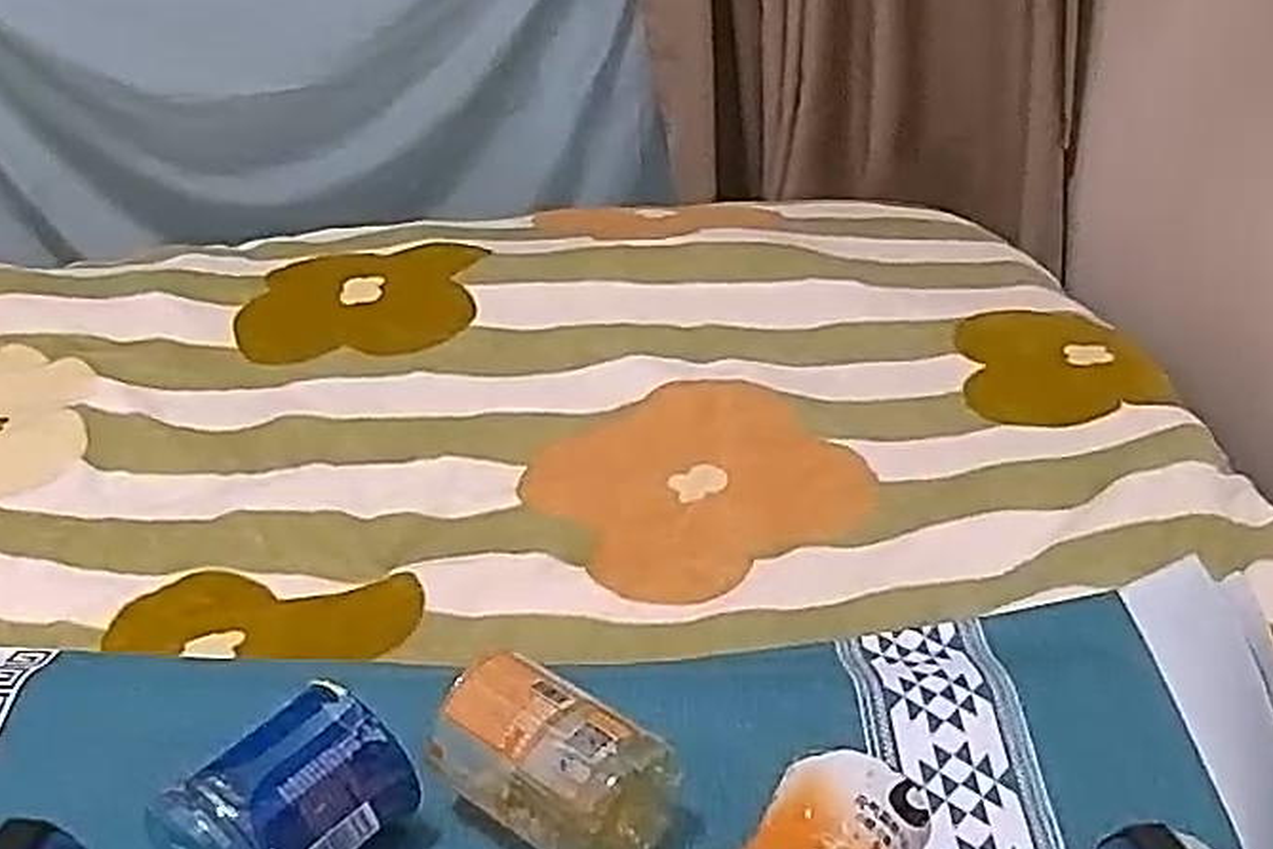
Operator: If a sheet slid horizontally across the camera's lens and covered the orange-labelled cup at [558, 768] before the blue cup at [292, 815], which side did it come in from, left or right?
Robot: right
Operator: Which is horizontally closer to the right edge of the image, the orange-labelled cup at [558, 768] or the blue cup at [292, 815]?
Robot: the orange-labelled cup
Operator: If you read the photo like a line of English text, does the flowered striped cover at [387, 425] come before or after the middle?
Robot: before
